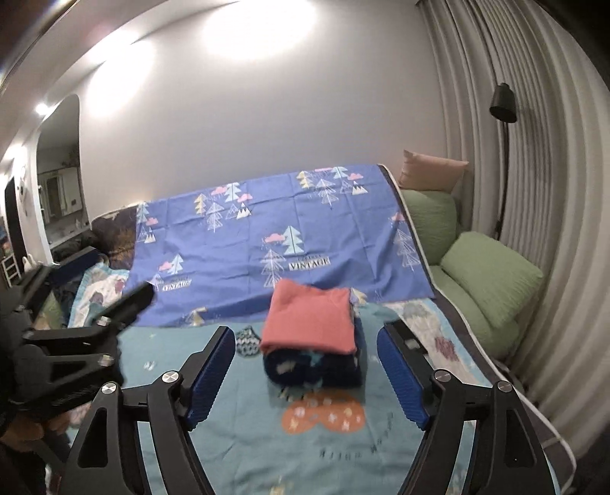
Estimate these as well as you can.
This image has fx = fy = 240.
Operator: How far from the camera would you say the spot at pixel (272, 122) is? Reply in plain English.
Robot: Relative to the camera, the spot at pixel (272, 122) sits at a depth of 117.0 cm.
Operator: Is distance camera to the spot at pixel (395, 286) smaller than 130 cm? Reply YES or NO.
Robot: YES
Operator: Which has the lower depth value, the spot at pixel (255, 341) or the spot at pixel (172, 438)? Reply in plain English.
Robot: Between the spot at pixel (255, 341) and the spot at pixel (172, 438), the one closer to the camera is the spot at pixel (172, 438).
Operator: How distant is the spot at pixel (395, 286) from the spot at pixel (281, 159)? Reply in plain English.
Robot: The real-world distance between the spot at pixel (281, 159) and the spot at pixel (395, 286) is approximately 93.2 cm.
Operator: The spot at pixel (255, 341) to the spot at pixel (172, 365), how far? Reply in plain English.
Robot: From the spot at pixel (255, 341) to the spot at pixel (172, 365) it is 24.0 cm.
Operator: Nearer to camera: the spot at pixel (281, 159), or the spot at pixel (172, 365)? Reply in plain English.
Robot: Looking at the spot at pixel (281, 159) and the spot at pixel (172, 365), the camera sits closer to the spot at pixel (172, 365).
